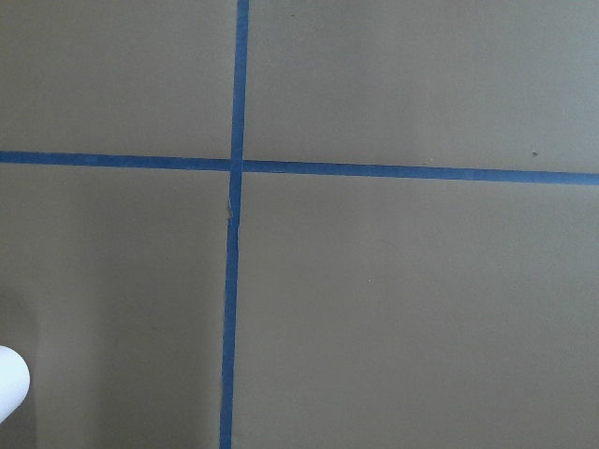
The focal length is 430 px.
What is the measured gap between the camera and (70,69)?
1.177ft

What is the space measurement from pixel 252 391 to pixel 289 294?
8.6cm

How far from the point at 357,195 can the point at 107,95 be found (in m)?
0.23

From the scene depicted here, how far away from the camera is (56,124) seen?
1.171 feet

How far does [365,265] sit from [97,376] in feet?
0.79

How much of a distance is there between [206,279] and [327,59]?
0.698 feet

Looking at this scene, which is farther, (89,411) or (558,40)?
(558,40)

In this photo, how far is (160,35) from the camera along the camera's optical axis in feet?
1.19

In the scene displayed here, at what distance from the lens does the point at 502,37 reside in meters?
0.38

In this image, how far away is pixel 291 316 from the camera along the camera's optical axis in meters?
0.36

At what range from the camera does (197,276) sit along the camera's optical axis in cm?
36.0

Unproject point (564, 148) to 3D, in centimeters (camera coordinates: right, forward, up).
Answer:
(23.2, 37.9, 6.6)

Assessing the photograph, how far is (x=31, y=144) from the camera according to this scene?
14.01 inches

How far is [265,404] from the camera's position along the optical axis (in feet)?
1.18

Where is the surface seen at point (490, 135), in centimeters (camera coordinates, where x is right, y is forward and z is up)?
(16.5, 37.6, 7.6)

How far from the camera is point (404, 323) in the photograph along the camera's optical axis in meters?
0.37

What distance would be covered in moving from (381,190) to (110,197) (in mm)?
226

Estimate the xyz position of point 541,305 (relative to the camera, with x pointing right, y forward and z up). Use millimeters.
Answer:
(209, 375, -71)

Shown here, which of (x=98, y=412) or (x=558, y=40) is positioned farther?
(x=558, y=40)

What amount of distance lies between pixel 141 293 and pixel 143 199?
0.254 ft
